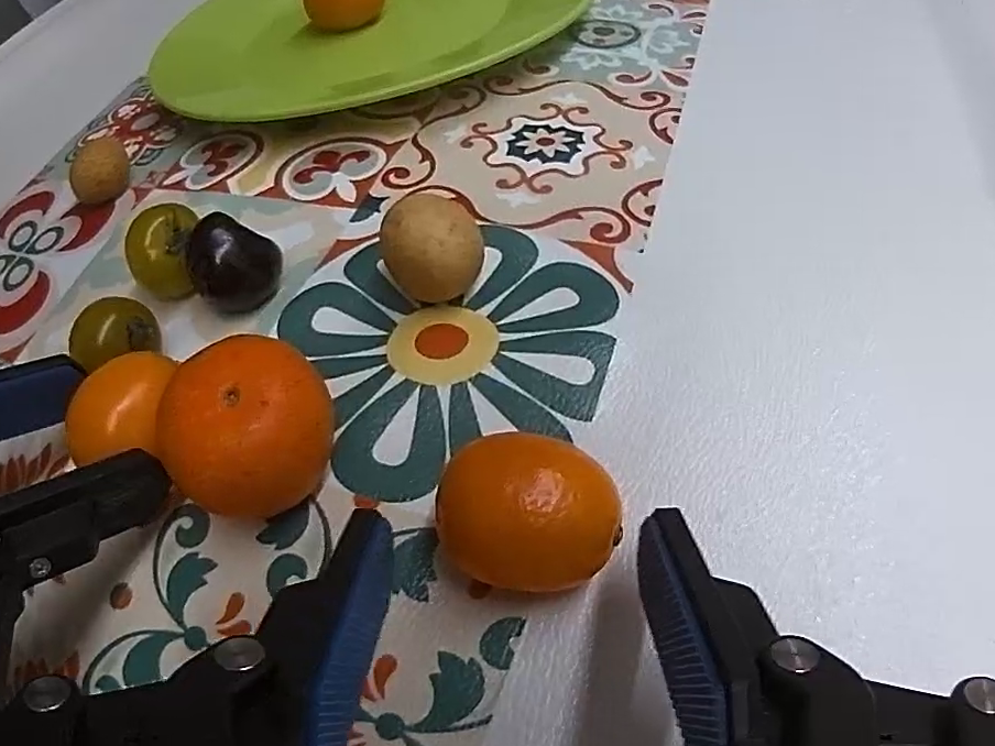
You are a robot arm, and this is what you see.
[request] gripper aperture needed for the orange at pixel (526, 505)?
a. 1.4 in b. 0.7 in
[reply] a. 1.4 in
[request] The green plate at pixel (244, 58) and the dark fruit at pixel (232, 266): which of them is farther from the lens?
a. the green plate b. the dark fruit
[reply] a. the green plate
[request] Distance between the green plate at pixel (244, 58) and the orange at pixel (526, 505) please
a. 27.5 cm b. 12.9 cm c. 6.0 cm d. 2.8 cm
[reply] a. 27.5 cm
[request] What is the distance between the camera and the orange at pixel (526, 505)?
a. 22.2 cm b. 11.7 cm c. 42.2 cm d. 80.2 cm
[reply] b. 11.7 cm
